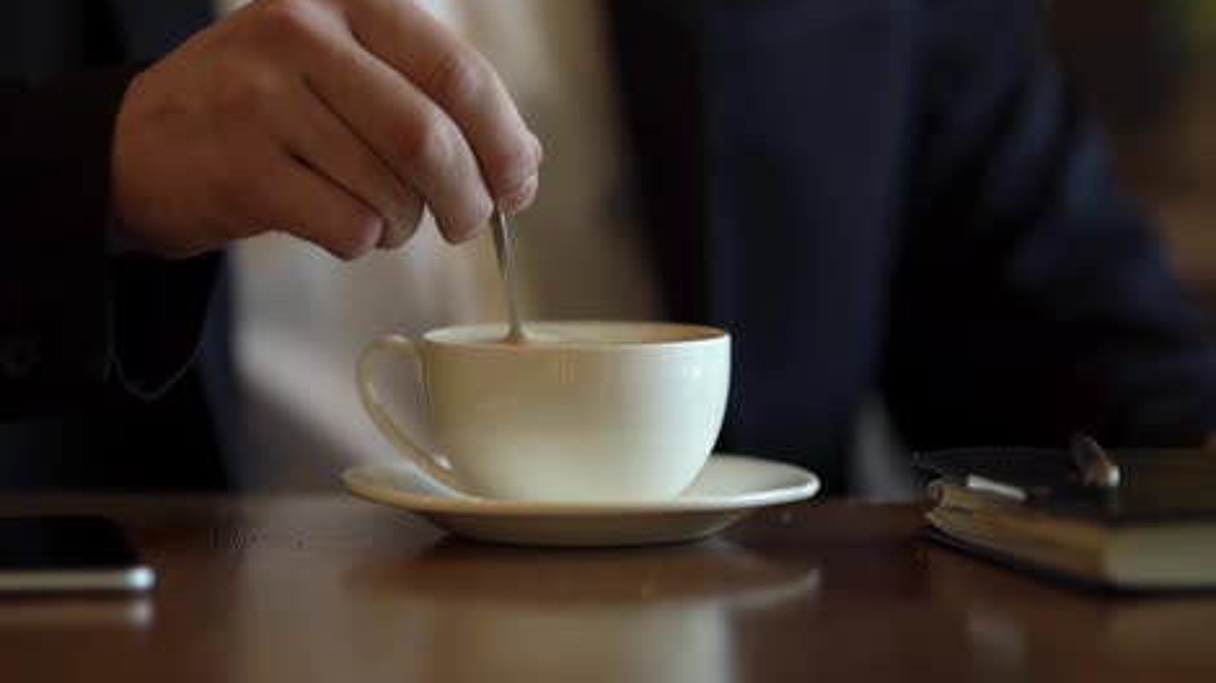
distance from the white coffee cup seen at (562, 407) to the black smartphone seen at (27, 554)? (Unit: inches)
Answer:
6.9 inches
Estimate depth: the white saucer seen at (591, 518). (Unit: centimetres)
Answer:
97.7 centimetres
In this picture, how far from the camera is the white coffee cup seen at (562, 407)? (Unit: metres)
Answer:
0.982 metres
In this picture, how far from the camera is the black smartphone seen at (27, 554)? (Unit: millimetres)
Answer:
940 millimetres
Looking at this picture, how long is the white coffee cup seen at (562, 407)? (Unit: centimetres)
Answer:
11.7 centimetres
